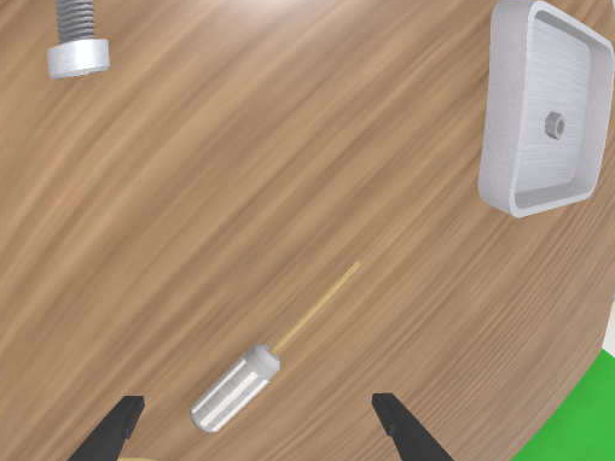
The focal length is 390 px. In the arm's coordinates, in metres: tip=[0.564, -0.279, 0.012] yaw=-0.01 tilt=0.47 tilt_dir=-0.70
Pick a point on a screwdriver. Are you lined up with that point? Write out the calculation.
Screwdriver: pixel (249, 373)
Where the gripper would land: (222, 335)
Offset right in the picture ≈ 0.006 m
Offset up in the picture ≈ -0.013 m
Picture right, in the arm's axes = (cos(yaw), sin(yaw)) = (cos(-0.01), sin(-0.01)) = (1.000, -0.010)
Picture up, in the arm's axes = (-sin(yaw), cos(yaw)) = (0.010, 1.000)
Move = offset right * picture right + offset up * picture up = 0.006 * (1.000, -0.010) + (-0.013) * (0.010, 1.000) = (0.006, -0.013) m
Target = tip + move = (0.564, -0.279) + (0.006, -0.013) = (0.570, -0.292) m
Distance to move = sqrt(0.006^2 + (-0.013)^2) = 0.014 m
Lined up (within 0.02 m)? 0.014 < 0.02, so yes
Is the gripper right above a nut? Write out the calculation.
Nut: pixel (555, 126)
Where the gripper would land: (222, 335)
Offset right in the picture ≈ 0.220 m
Offset up in the picture ≈ 0.102 m
Picture right, in the arm's axes = (cos(yaw), sin(yaw)) = (cos(-0.01), sin(-0.01)) = (1.000, -0.010)
Picture up, in the arm's axes = (-sin(yaw), cos(yaw)) = (0.010, 1.000)
Move = offset right * picture right + offset up * picture up = 0.220 * (1.000, -0.010) + 0.102 * (0.010, 1.000) = (0.221, 0.100) m
Target = tip + move = (0.564, -0.279) + (0.221, 0.100) = (0.785, -0.179) m
Distance to move = sqrt(0.221^2 + 0.100^2) = 0.243 m
Lined up (within 0.02 m)? 0.243 >= 0.02, so no
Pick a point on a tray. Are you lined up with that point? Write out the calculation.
Tray: pixel (555, 87)
Where the gripper would land: (222, 335)
Offset right in the picture ≈ 0.229 m
Offset up in the picture ≈ 0.128 m
Picture right, in the arm's axes = (cos(yaw), sin(yaw)) = (cos(-0.01), sin(-0.01)) = (1.000, -0.010)
Picture up, in the arm's axes = (-sin(yaw), cos(yaw)) = (0.010, 1.000)
Move = offset right * picture right + offset up * picture up = 0.229 * (1.000, -0.010) + 0.128 * (0.010, 1.000) = (0.230, 0.126) m
Target = tip + move = (0.564, -0.279) + (0.230, 0.126) = (0.794, -0.153) m
Distance to move = sqrt(0.230^2 + 0.126^2) = 0.262 m
Lined up (within 0.02 m)? 0.262 >= 0.02, so no
